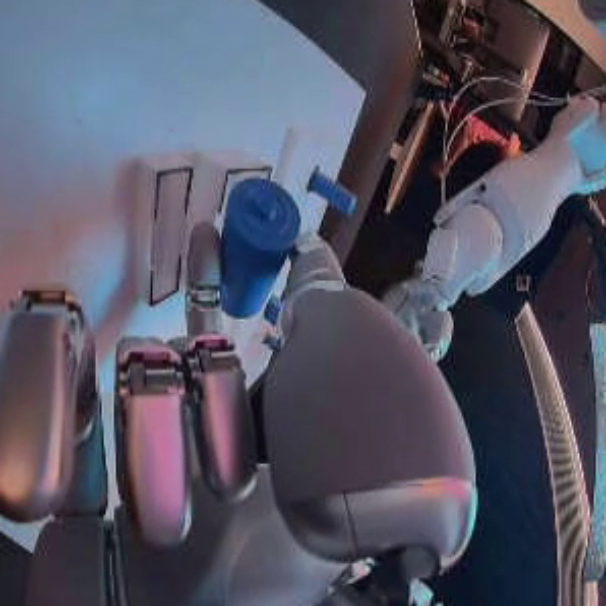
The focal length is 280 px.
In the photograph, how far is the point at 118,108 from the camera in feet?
0.23

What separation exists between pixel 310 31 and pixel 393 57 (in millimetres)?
249

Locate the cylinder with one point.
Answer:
[259,249]

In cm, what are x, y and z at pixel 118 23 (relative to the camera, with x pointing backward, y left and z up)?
(-5.5, 5.3, 7.2)

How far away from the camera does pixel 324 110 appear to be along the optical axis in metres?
0.21

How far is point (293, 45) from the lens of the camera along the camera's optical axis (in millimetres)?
137

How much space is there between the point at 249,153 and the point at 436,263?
278mm

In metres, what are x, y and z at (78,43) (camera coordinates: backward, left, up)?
(-0.048, 0.061, 0.062)

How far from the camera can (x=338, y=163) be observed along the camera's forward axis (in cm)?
29.9

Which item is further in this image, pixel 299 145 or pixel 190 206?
pixel 299 145

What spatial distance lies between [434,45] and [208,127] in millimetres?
567

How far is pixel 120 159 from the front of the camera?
0.264ft

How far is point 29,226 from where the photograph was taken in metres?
0.06

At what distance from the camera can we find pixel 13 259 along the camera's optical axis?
0.181 ft

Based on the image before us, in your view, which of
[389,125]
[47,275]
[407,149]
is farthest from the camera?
[407,149]

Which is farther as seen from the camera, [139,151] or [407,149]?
[407,149]

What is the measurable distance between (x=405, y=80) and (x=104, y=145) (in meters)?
0.53

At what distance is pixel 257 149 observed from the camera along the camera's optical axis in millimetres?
154
